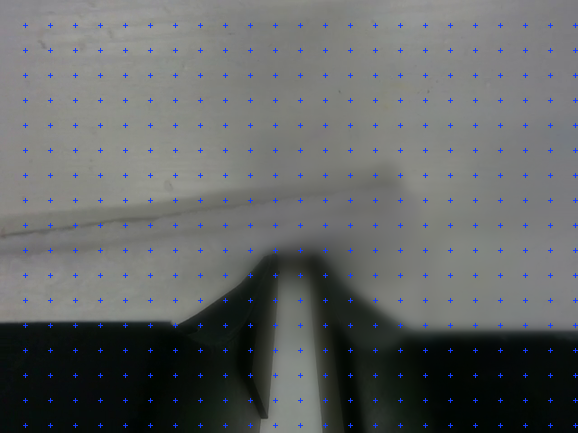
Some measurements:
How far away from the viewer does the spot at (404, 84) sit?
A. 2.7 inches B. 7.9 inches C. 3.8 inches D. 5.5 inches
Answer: D
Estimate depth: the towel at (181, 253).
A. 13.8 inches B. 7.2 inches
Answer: B
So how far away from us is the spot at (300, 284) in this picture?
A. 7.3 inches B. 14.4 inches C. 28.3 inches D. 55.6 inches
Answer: A
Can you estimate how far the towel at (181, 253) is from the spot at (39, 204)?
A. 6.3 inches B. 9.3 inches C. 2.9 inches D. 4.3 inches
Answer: C
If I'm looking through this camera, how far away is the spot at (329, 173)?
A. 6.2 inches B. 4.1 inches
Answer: A
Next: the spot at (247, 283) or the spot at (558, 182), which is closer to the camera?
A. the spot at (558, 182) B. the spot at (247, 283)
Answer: B
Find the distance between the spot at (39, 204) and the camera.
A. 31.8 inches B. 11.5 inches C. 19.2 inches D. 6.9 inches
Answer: D
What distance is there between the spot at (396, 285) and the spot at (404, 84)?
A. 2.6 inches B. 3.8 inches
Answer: B
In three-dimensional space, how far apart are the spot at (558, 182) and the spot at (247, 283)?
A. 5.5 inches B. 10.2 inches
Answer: A
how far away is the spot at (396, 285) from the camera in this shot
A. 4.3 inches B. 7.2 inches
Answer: B
